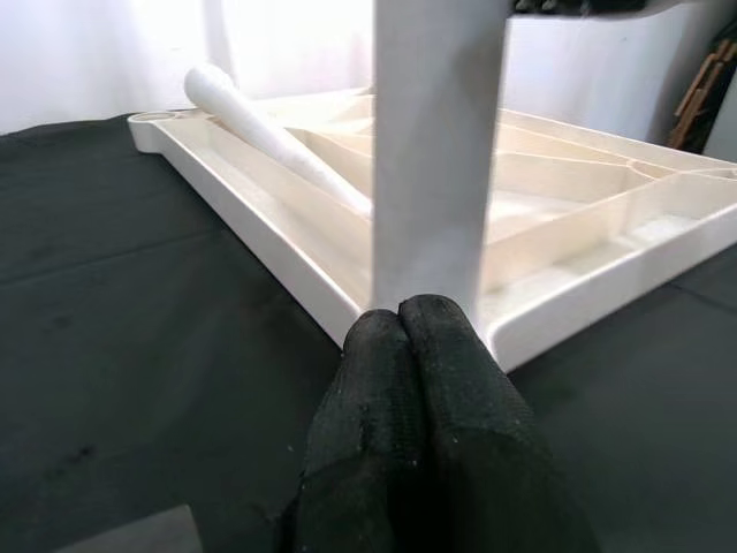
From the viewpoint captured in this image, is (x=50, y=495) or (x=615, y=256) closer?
(x=50, y=495)

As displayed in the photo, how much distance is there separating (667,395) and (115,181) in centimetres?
41.9

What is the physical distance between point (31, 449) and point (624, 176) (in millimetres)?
361

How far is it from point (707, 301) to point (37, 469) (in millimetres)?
314

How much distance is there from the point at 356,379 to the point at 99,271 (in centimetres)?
25.6

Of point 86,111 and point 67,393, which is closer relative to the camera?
point 67,393

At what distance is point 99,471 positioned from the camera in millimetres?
156

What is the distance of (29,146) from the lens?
490 mm

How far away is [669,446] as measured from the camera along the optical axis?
0.546 ft

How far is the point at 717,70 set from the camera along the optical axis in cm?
102.1

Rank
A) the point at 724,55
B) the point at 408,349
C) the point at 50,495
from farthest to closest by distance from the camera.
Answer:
the point at 724,55, the point at 50,495, the point at 408,349

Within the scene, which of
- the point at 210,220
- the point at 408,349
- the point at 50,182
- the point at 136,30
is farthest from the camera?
the point at 136,30

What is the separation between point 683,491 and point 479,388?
13.4 cm

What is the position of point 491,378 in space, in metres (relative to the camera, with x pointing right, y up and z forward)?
(0.018, -0.014, 0.068)

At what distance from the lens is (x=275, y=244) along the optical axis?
0.227 metres

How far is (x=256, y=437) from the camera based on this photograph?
0.553 feet

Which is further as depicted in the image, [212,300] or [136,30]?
[136,30]

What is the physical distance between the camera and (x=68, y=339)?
218 millimetres

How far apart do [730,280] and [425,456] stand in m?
0.293

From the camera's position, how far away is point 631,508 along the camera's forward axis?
14.5 centimetres

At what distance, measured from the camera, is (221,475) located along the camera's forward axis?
155 millimetres

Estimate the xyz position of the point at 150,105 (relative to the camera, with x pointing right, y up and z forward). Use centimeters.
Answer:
(-28.3, 22.9, 60.7)

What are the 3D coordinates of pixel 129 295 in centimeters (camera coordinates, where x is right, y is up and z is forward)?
(-12.7, -0.8, 25.0)
